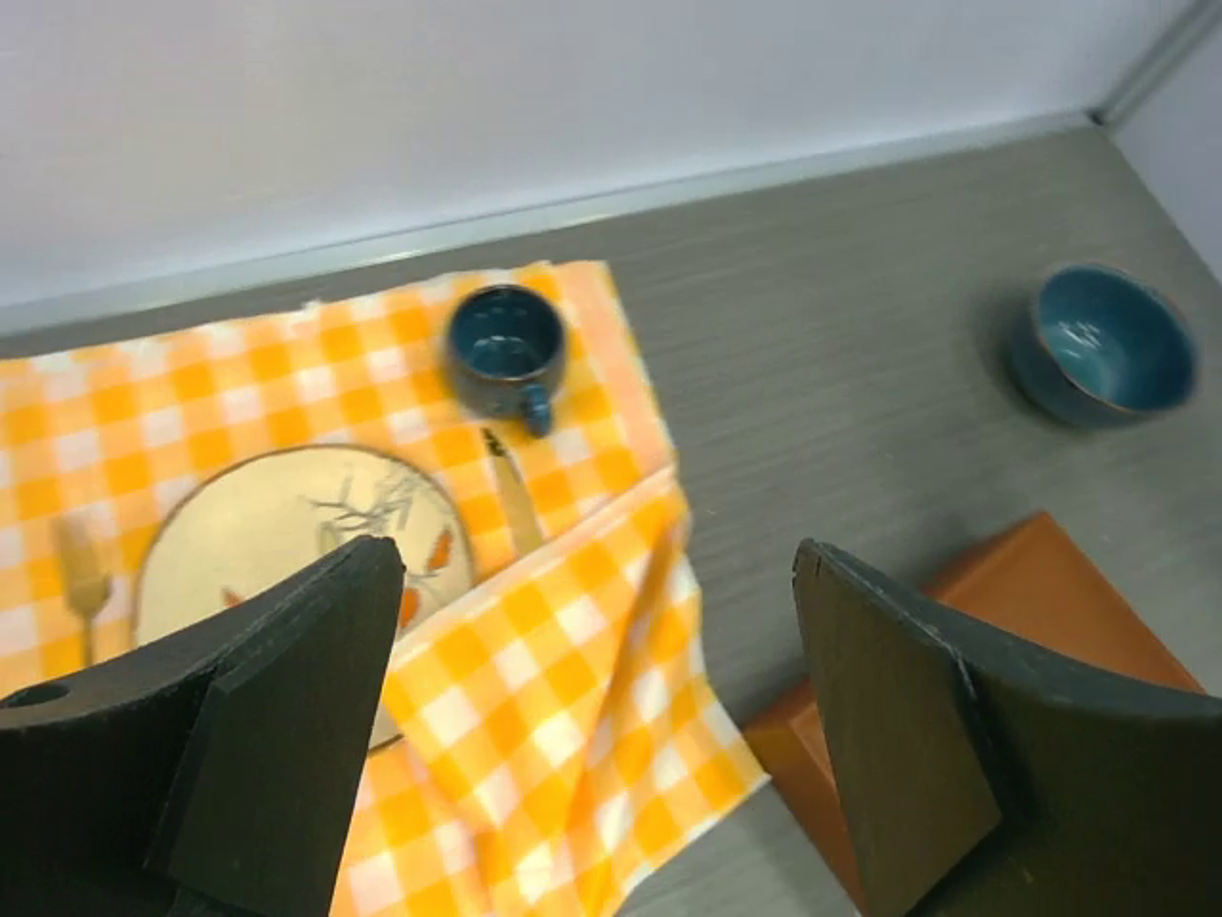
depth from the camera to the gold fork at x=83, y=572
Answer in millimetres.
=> 449 millimetres
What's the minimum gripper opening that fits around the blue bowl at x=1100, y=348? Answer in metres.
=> 0.131 metres
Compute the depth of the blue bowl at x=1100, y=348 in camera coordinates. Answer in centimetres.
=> 63.3 centimetres
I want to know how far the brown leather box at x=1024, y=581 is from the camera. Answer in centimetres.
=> 45.4 centimetres
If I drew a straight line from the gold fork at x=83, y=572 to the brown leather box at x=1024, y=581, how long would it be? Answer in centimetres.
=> 57.2 centimetres
